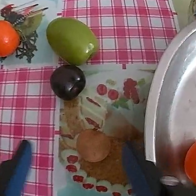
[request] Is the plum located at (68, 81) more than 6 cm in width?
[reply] no
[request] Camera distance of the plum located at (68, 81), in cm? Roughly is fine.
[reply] 15
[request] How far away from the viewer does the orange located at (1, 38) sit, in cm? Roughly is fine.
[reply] 17
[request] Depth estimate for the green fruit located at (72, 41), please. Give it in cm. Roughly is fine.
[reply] 15
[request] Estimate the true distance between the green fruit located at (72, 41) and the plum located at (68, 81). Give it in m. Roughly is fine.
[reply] 0.03
